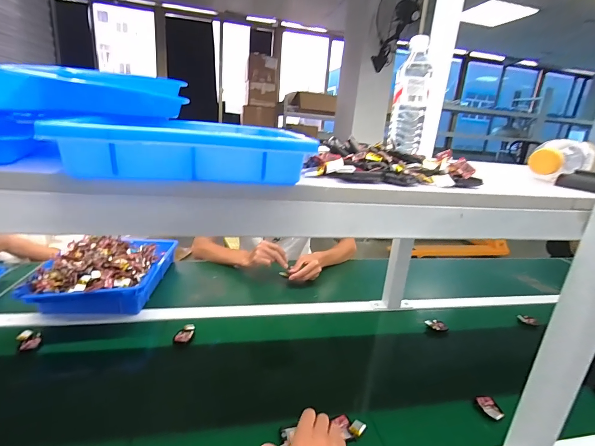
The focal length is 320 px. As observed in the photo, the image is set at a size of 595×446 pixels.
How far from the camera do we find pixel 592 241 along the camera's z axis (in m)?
0.385

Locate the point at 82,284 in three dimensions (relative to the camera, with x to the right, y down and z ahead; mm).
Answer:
(-450, 130, 673)

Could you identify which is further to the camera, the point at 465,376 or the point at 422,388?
the point at 422,388

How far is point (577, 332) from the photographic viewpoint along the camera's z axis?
16.37 inches

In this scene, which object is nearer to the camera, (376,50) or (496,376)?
(496,376)

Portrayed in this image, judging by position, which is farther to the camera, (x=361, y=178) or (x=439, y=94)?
(x=439, y=94)

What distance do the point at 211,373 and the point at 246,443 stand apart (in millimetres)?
361

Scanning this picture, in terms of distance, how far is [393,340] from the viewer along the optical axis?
901mm

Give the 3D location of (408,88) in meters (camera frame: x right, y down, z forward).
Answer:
(0.204, -0.248, 0.592)

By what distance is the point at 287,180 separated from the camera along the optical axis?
0.303 m

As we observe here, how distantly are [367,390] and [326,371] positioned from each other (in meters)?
0.136

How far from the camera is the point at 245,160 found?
0.935 feet

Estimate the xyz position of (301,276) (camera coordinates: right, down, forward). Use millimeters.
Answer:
(11, 156, 932)

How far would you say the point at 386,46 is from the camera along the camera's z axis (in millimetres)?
2237

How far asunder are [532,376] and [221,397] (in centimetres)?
71.5

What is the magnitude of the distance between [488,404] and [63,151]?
728 mm

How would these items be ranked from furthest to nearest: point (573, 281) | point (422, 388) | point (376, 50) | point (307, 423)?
point (376, 50) > point (422, 388) > point (307, 423) > point (573, 281)

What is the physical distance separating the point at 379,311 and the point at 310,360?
320 mm

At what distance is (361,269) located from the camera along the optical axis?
3.550 feet

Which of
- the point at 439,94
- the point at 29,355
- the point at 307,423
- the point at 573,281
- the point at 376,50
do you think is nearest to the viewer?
the point at 573,281

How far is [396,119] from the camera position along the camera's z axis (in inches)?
23.46

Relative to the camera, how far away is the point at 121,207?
288 mm

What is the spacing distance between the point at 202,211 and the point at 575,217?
0.449 m
